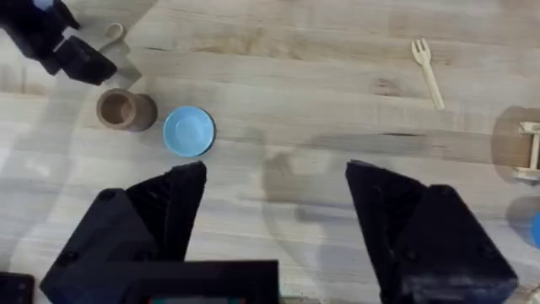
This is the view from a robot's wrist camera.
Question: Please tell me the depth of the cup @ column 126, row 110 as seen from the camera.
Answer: 47.2 cm.

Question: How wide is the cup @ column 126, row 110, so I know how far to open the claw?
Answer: 5.6 cm.

